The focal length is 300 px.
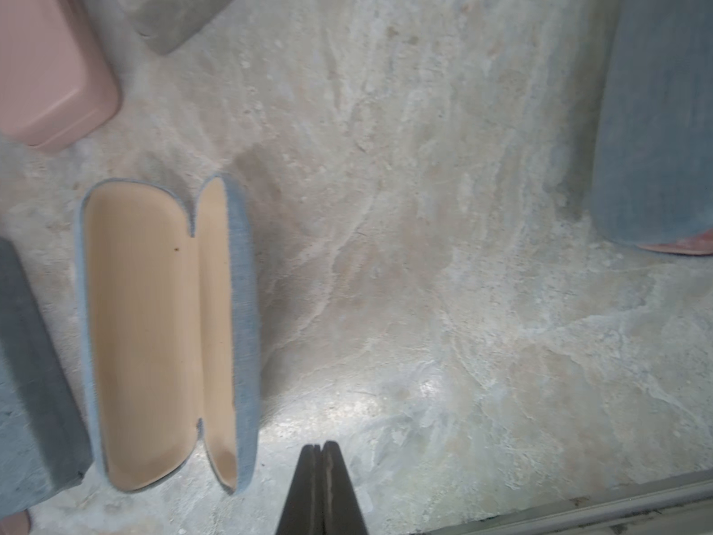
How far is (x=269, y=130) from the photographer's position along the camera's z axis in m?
0.19

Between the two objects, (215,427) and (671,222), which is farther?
(215,427)

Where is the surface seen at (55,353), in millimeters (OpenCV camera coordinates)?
(-216, 57, 190)

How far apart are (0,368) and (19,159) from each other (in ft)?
0.43

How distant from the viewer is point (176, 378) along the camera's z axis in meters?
0.17

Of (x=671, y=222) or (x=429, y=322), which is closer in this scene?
(x=671, y=222)

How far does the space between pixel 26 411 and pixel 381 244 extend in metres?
0.24

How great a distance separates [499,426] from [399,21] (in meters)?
0.24

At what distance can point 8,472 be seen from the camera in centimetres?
15.5

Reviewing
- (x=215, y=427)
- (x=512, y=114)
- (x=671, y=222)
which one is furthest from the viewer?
(x=512, y=114)

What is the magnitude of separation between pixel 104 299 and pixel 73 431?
0.12 metres

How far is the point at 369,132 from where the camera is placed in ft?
0.63

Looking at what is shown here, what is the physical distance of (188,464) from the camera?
0.625 feet

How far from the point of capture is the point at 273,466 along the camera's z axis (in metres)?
0.19

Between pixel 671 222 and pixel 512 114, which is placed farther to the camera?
pixel 512 114

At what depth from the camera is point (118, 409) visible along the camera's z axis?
0.469ft

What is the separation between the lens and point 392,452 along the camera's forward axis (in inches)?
7.65

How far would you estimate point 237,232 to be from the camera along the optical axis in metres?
0.13

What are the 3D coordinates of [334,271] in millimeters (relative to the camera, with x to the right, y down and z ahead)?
(-15, 3, 191)

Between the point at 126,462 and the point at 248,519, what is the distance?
0.304ft

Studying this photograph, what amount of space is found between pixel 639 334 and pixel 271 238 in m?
0.23

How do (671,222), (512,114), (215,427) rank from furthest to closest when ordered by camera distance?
(512,114)
(215,427)
(671,222)

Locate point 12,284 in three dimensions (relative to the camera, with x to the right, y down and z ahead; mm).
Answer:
(-235, 10, 179)
